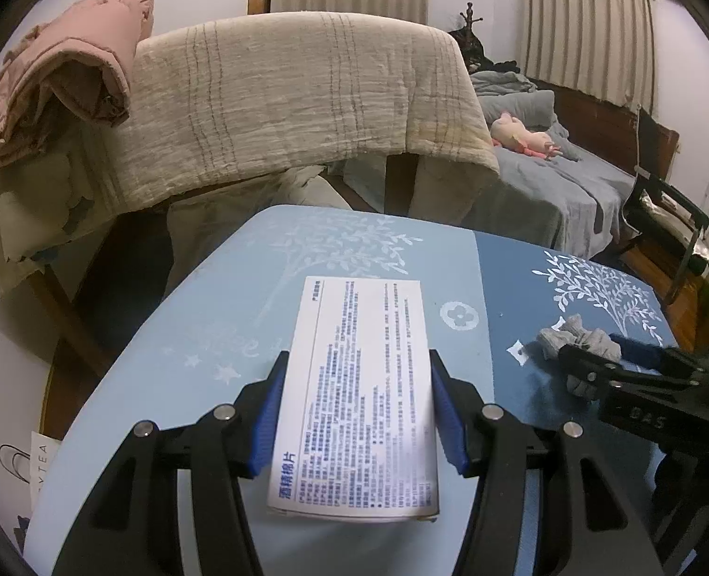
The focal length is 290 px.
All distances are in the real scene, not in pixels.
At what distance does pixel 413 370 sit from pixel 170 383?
6.67 inches

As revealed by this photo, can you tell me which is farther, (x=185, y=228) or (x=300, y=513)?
(x=185, y=228)

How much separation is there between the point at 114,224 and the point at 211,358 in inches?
68.70

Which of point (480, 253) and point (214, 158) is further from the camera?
point (214, 158)

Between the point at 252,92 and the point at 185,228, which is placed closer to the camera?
the point at 252,92

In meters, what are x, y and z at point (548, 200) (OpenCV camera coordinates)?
(0.518, -0.236, 0.621)

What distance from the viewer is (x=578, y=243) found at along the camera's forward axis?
2.472 feet

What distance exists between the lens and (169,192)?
0.37m

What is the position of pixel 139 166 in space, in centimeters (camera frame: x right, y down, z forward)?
(-32.6, -18.4, 31.8)

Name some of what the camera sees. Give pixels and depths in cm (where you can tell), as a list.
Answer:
- pink padded jacket (62,70)
- beige striped blanket (291,98): 35.8 cm

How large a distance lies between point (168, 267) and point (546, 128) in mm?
2095

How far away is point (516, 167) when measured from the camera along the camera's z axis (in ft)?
2.44

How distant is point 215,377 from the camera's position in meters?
0.17

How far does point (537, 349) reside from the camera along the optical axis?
7.45 inches

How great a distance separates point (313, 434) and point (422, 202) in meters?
0.57

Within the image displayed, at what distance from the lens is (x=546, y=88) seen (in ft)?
5.99

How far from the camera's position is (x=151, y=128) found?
11.52 inches

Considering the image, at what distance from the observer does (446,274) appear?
10.15 inches
